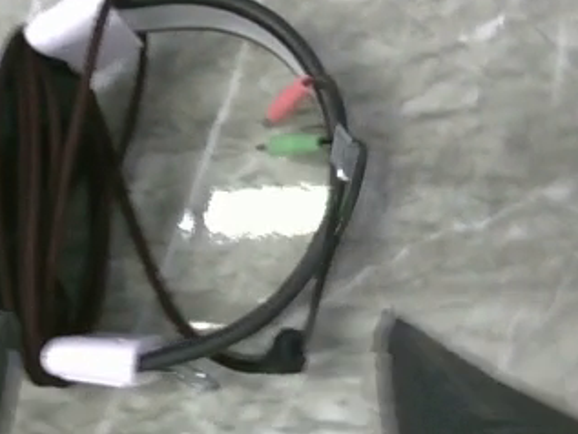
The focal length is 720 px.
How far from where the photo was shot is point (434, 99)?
0.28 metres

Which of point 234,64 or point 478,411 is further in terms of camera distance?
point 234,64

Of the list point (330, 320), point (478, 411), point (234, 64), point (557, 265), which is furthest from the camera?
point (234, 64)

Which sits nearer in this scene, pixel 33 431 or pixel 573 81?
pixel 573 81

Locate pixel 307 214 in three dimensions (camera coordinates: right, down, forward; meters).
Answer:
(0.007, -0.001, 0.296)

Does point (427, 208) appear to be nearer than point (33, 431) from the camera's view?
Yes

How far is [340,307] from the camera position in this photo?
0.29 meters

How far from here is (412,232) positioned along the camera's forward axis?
0.28 m

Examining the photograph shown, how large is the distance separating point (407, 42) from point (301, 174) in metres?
0.07

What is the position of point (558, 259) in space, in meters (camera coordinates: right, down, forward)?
(0.096, 0.016, 0.267)

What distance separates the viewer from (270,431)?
293 millimetres

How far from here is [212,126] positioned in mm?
312

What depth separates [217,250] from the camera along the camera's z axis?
0.31 meters

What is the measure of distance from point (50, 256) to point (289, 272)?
0.318 feet

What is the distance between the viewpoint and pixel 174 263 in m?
0.31

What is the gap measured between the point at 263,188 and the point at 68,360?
0.11 m

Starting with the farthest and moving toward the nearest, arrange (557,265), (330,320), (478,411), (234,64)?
(234,64), (330,320), (557,265), (478,411)

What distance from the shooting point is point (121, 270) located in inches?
12.56

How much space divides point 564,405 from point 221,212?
5.97 inches

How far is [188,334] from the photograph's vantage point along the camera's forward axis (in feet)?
1.00

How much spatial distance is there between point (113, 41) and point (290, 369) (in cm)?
14.3

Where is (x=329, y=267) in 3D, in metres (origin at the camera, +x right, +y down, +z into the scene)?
(0.015, 0.020, 0.283)

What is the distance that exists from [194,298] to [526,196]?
139mm
